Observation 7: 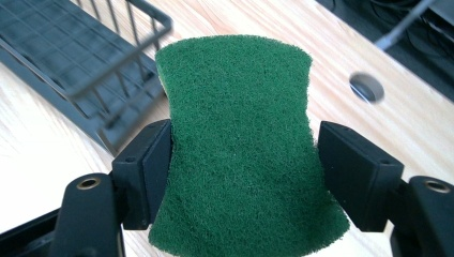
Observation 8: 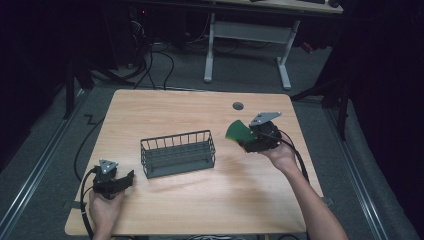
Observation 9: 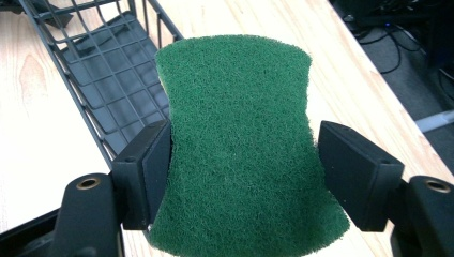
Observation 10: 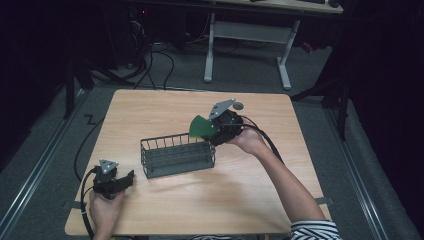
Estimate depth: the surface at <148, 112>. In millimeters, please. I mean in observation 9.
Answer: About 224 millimetres.
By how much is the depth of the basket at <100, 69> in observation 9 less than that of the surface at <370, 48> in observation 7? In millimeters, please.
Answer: 118 millimetres.
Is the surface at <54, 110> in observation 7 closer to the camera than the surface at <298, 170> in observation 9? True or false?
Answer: False.
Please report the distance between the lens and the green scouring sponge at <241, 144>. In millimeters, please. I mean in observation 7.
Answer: About 94 millimetres.
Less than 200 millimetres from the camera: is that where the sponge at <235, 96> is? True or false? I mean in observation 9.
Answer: True.
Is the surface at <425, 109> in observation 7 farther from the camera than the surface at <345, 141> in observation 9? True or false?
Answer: True.
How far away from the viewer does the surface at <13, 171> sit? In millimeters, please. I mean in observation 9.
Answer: About 214 millimetres.
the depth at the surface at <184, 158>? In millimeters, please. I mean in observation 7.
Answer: About 94 millimetres.
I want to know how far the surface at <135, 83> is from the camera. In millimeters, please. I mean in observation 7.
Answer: About 214 millimetres.
